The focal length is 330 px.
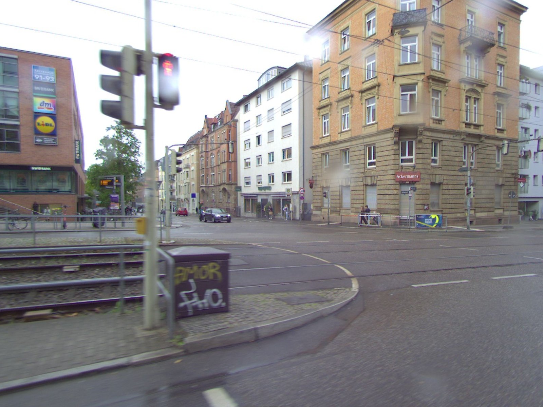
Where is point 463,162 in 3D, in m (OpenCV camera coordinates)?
(16.74, -3.42, 29.23)

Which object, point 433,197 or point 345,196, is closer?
point 433,197

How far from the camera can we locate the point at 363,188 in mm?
29748

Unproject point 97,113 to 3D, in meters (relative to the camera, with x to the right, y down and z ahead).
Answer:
(-1.96, -0.98, 3.78)

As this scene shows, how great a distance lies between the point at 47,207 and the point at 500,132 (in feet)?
143

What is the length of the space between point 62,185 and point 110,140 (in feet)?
24.5

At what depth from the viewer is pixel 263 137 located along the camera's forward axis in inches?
1841

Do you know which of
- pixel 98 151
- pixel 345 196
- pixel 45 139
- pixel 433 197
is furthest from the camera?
pixel 98 151

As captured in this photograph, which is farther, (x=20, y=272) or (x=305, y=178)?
(x=305, y=178)

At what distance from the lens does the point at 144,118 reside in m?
3.92

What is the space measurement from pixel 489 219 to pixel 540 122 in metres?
21.0

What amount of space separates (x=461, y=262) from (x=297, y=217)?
30005mm

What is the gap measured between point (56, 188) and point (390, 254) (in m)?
39.4

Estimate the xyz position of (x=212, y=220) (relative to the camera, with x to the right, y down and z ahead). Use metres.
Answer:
(-5.82, 1.60, 33.22)

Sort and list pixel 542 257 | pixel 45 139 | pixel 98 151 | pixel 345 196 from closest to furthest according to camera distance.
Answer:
pixel 542 257, pixel 345 196, pixel 45 139, pixel 98 151

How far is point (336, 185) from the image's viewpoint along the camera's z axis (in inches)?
1288

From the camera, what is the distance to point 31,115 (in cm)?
3489

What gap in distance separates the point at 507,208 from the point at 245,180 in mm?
34337

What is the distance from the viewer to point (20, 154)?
34556mm

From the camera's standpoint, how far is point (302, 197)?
39257mm

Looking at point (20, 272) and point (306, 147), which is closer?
point (20, 272)

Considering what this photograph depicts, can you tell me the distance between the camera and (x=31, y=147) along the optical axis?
34942 mm

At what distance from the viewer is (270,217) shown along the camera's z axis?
145 ft
